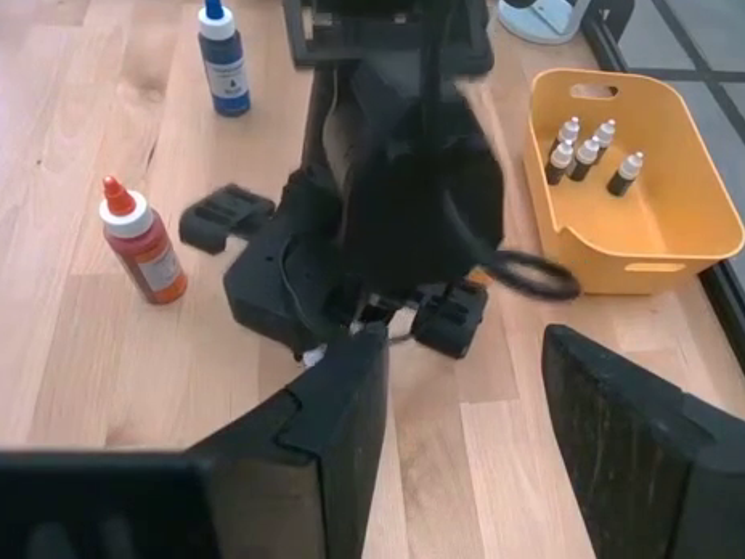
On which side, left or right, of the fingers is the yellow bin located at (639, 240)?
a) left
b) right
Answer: b)
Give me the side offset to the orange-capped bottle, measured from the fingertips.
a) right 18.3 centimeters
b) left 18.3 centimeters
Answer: b)
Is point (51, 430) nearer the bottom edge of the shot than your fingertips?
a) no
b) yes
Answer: b)
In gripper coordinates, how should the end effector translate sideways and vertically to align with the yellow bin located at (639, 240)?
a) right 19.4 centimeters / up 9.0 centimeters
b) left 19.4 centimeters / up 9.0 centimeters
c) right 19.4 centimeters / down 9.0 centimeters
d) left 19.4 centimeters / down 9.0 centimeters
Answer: c)
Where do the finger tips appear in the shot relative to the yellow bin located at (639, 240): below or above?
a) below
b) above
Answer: a)
